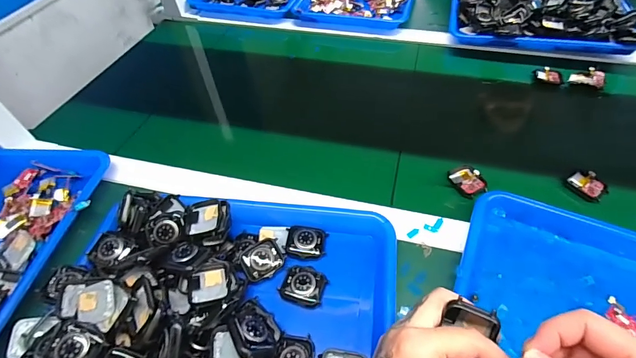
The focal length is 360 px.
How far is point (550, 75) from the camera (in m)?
0.615
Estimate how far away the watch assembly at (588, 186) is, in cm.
46.1
